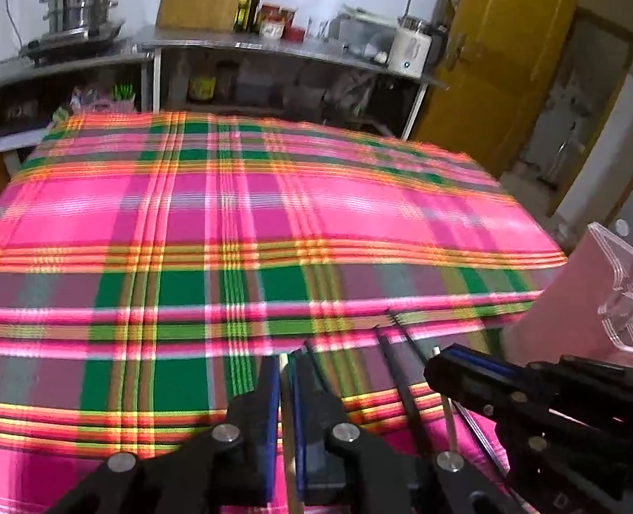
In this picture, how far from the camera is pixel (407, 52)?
approx. 42.6 inches
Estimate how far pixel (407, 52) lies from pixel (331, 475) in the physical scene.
approx. 53.4 inches
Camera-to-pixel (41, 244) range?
approx. 8.7 inches
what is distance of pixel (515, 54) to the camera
approx. 49.4 inches
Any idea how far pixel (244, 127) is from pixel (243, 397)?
approx. 17.0 inches
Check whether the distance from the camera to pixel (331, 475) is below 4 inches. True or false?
true
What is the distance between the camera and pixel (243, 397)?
approx. 3.6 inches
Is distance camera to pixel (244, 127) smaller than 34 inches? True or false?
true
